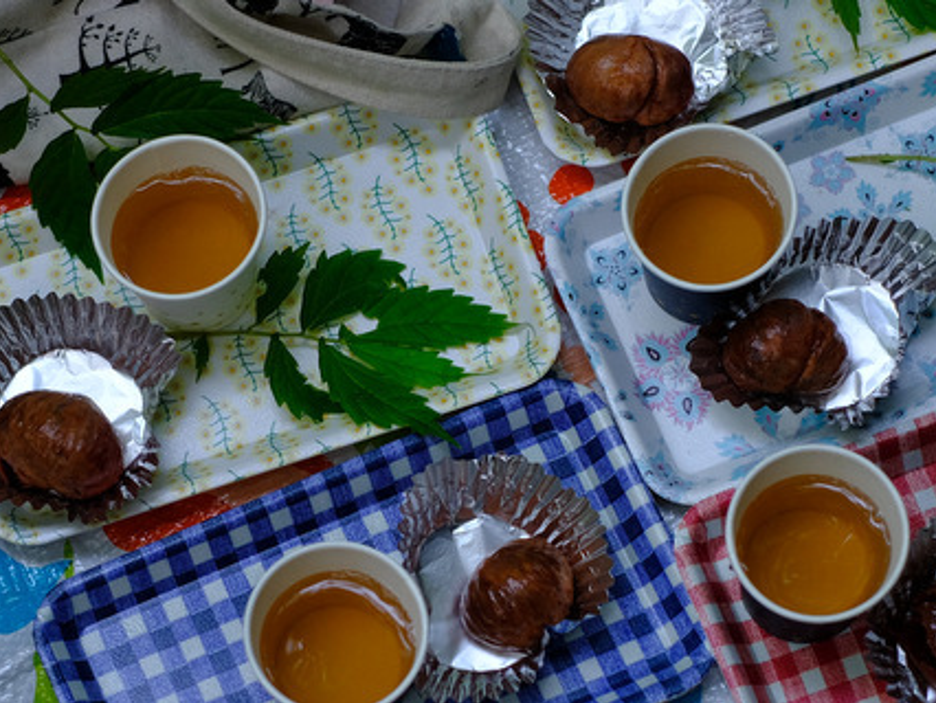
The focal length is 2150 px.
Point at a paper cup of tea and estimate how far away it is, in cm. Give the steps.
Position in the image: (708, 218)
Edges: (684, 321), (730, 126)
Size in pixels = sqrt((730 - 684)^2 + (321 - 126)^2) = 200 px
Physical size ≈ 7.9 cm
Depth = focal length * physical size / size in pixels = 2150 * 7.9 / 200 = 84.9 cm
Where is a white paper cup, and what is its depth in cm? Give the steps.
Position in the image: (699, 148)
Edges: (688, 321), (723, 126)
Size in pixels = sqrt((723 - 688)^2 + (321 - 126)^2) = 198 px
Physical size ≈ 7.7 cm
Depth = focal length * physical size / size in pixels = 2150 * 7.7 / 198 = 83.6 cm
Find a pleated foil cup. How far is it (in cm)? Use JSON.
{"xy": [858, 306], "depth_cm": 83.9}
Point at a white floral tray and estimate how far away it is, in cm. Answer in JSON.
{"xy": [321, 211], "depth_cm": 87.5}
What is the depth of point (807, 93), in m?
0.865
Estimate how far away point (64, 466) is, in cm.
80.4
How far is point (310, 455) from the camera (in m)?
0.836
